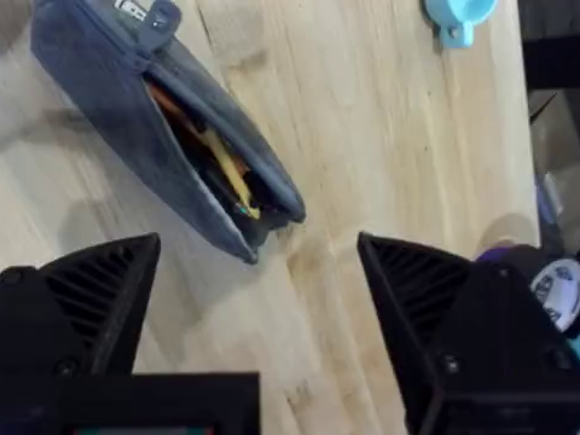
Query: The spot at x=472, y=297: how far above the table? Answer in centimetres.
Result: Approximately 28.7 centimetres
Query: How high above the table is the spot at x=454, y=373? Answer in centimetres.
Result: Approximately 30.2 centimetres
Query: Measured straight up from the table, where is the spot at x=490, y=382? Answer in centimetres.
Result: Approximately 30.6 centimetres
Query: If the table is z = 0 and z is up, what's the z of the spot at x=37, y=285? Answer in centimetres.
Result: Approximately 24.3 centimetres
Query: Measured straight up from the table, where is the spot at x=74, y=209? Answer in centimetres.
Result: Approximately 0.0 centimetres
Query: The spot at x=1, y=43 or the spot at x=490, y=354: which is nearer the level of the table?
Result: The spot at x=1, y=43
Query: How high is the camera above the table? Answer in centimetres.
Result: Approximately 35.9 centimetres
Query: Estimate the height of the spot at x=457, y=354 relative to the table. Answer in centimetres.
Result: Approximately 29.8 centimetres
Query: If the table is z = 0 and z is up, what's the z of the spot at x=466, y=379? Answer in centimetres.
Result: Approximately 30.4 centimetres
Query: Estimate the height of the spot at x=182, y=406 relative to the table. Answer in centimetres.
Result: Approximately 29.5 centimetres
